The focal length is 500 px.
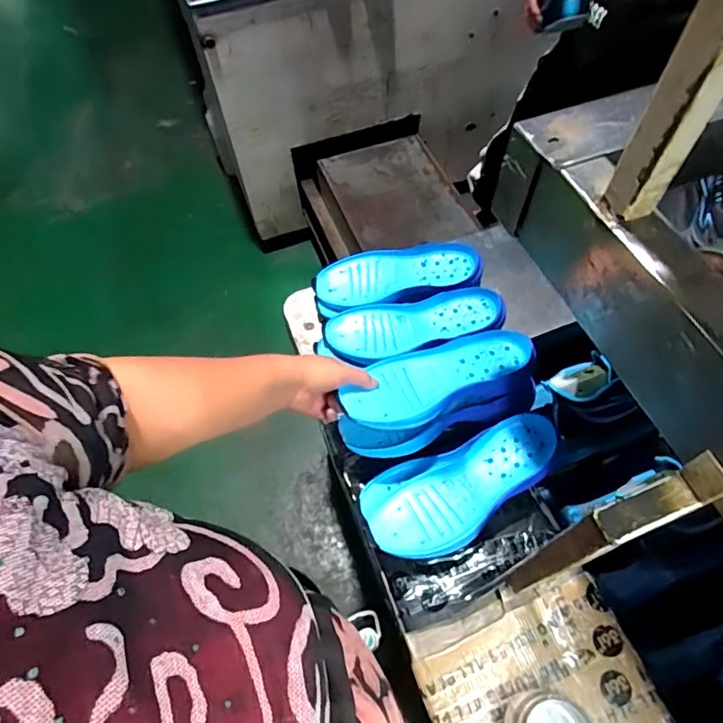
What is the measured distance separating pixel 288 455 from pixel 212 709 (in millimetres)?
1280

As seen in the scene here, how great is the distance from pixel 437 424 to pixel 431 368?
76mm

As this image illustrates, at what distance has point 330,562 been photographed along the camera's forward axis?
4.343 ft

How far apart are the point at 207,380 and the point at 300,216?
56.91 inches

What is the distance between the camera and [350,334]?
0.78 meters

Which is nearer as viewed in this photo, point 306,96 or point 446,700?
point 446,700

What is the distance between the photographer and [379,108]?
60.40 inches

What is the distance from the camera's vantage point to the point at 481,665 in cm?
57.9

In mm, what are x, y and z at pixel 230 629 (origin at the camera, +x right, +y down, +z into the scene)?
(-57, 116, 215)

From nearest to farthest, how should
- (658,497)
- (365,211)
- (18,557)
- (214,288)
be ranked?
1. (18,557)
2. (658,497)
3. (365,211)
4. (214,288)

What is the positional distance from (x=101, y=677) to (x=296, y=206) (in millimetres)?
1743

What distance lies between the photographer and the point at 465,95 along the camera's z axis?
1.58m

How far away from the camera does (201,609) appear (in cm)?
21.4

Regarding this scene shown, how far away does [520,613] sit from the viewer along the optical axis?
603 mm

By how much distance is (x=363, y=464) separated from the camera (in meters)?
0.70

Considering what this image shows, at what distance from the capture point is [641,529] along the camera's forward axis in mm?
333

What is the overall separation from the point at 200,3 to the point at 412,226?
0.72 m

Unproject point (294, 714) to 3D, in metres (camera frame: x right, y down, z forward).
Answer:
(-0.029, 0.153, 0.216)

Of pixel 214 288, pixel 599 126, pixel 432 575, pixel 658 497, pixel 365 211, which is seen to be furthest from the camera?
pixel 214 288

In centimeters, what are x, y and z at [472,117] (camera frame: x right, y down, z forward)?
(37.4, -82.0, 167.7)

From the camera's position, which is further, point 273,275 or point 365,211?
point 273,275

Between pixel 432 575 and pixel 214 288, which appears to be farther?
pixel 214 288

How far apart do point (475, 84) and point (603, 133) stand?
53.60 inches
